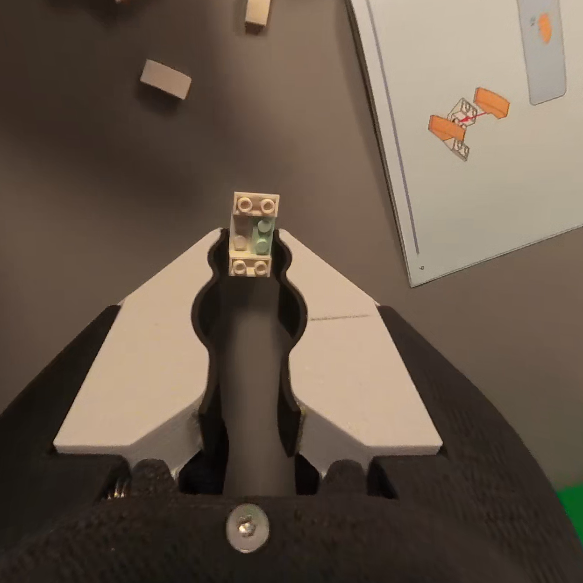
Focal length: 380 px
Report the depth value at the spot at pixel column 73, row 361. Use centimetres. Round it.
8 centimetres
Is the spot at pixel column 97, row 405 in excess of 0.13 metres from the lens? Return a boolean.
false
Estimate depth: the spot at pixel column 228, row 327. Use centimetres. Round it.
16 centimetres
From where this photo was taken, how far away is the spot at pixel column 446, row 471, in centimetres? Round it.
7 centimetres
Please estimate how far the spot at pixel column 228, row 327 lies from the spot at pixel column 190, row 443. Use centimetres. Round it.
9 centimetres
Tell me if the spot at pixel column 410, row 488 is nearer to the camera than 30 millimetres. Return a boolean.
false
